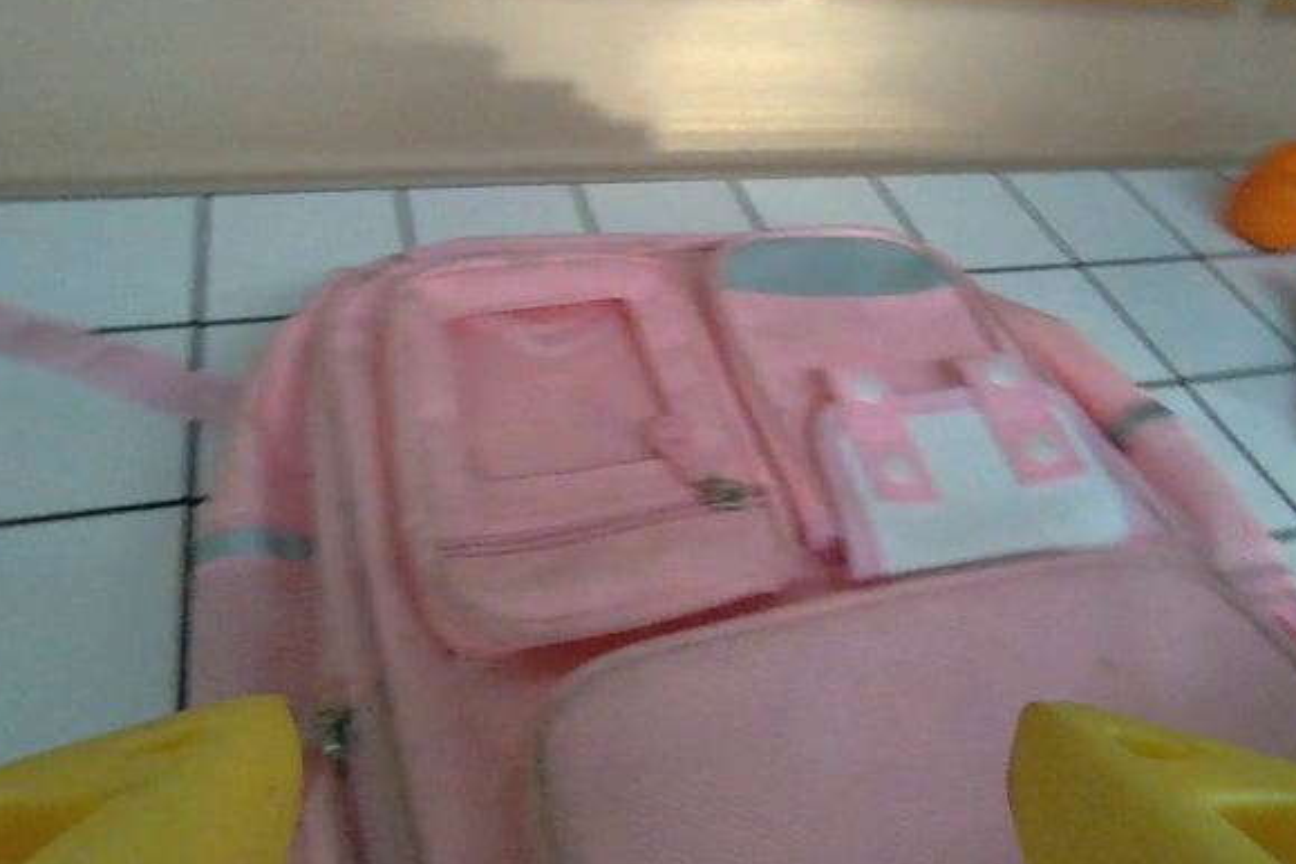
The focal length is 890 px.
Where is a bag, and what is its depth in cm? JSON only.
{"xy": [672, 562], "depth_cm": 25.4}
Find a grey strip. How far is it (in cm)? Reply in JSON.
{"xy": [245, 540], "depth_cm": 27.5}
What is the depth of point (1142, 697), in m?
0.24
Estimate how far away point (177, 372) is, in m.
0.38
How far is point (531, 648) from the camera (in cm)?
23.7
